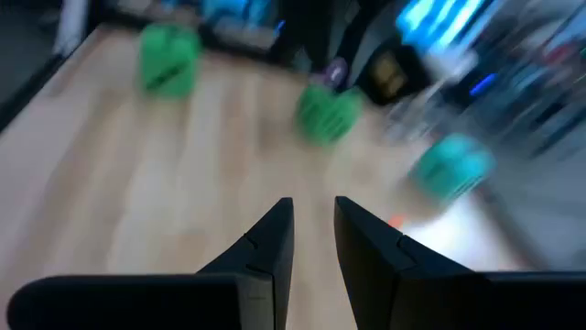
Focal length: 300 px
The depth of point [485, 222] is 0.505 metres.
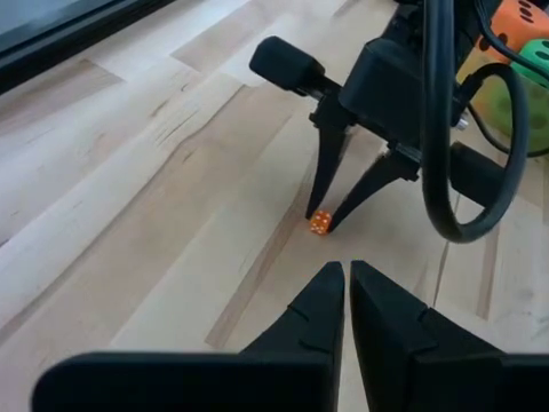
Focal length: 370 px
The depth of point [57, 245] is 0.243 metres.
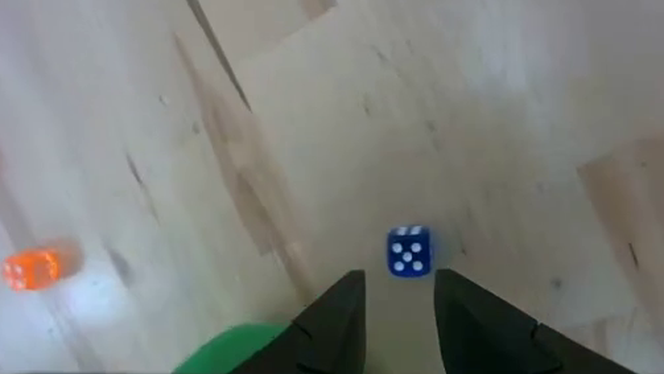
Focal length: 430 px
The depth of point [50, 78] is 0.181 metres.
